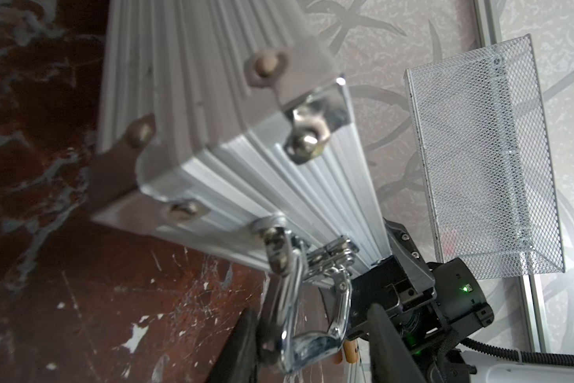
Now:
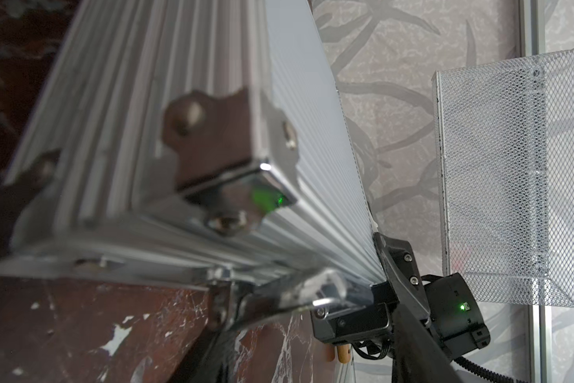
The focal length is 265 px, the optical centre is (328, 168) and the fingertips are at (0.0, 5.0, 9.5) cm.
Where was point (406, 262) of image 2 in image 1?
[405, 241]
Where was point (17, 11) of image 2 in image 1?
[24, 40]
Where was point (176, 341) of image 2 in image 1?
[190, 340]
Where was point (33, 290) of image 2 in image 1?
[58, 290]
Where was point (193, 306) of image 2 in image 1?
[202, 307]
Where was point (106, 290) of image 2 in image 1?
[122, 291]
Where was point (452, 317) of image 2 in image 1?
[456, 300]
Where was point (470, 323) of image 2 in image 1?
[473, 303]
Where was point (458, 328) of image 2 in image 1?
[463, 310]
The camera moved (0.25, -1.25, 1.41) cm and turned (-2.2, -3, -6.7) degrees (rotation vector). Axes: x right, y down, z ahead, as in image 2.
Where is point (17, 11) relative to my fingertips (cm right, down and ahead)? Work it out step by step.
Same point in image 1: (24, 40)
Lens distortion: small
With the camera's turn undone = (24, 40) rotated by (2.2, 3, 6.7) degrees = (65, 2)
Parallax in x = 65 − 17 = 48 px
Pixels from centre = 65 − 328 = -263 px
Depth = (focal length × move right − pixels from centre × move ahead) / parallax = (265 × 0.25 − (-263) × 1.41) / 48 = (66.25 − (-370.83)) / 48 = 437.08 / 48 = 9.1 cm
Right of the camera ≈ -10.7 cm
Down from the camera ≈ -5.0 cm
Offset = (right, down, depth) − fingertips = (-10.7, -5.0, 9.1) − (0.0, 5.0, 9.5) = (-10.7, -10.0, -0.4) cm
Between the fingers? no
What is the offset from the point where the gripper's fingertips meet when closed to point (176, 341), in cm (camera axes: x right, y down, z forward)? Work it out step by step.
Same point in image 1: (190, 340)
Lens distortion: small
With the camera's turn undone = (190, 340) rotated by (2.2, 3, 6.7) degrees = (193, 306)
Parallax in y = 306 − 341 = -35 px
Pixels from centre = 306 − 168 = 138 px
Depth = (focal length × move down − pixels from centre × move ahead) / parallax = (265 × (-1.25) − 138 × 1.41) / (-35) = (-331.25 − 194.58) / (-35) = -525.83 / (-35) = 15.0 cm
Right of the camera ≈ -8.6 cm
Down from the camera ≈ 9.2 cm
Offset = (right, down, depth) − fingertips = (-8.6, 9.2, 15.0) − (0.0, 5.0, 9.5) = (-8.6, 4.2, 5.5) cm
Between the fingers? no
